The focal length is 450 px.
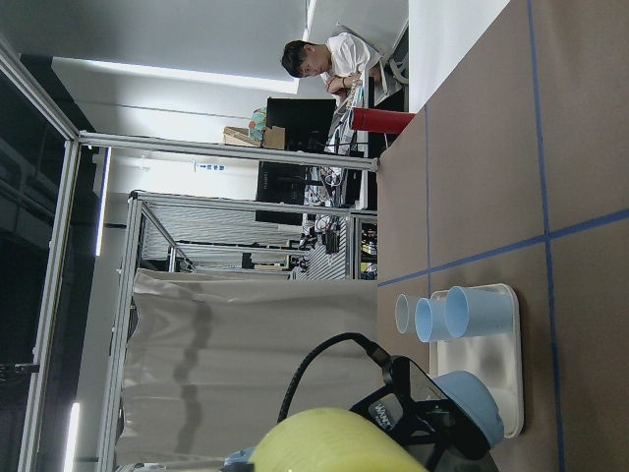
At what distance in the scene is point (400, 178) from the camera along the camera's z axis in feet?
4.036

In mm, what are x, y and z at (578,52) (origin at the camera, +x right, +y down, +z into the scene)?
(330, -229, 570)

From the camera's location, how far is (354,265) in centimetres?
202.3

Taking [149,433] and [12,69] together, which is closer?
[12,69]

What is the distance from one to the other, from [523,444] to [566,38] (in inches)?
21.71

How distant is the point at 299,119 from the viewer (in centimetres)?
220.3

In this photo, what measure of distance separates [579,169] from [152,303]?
5.393ft

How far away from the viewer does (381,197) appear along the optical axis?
1.402 metres

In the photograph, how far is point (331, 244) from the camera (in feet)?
7.314

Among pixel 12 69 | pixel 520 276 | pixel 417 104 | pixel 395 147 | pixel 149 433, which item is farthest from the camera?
pixel 149 433

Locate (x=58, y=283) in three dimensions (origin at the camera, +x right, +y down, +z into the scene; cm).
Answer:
(-69.9, 13.3, 123.4)

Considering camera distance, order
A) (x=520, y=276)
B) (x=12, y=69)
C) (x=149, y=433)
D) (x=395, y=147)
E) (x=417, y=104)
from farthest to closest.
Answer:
(x=149, y=433), (x=417, y=104), (x=395, y=147), (x=12, y=69), (x=520, y=276)

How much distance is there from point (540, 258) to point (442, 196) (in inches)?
13.87

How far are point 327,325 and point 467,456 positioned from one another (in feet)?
5.019

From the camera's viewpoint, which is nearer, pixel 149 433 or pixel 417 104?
pixel 417 104

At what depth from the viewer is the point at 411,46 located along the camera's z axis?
151.1 centimetres

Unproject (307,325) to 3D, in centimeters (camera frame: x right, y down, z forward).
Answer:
(-3.5, 38.0, 189.3)

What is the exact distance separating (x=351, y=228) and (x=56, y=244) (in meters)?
1.183

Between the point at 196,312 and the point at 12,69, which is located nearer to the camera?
the point at 12,69

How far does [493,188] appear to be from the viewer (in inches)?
29.66

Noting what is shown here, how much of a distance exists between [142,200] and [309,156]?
942 millimetres

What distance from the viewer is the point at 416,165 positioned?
111.7cm

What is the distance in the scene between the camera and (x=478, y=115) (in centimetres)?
82.3
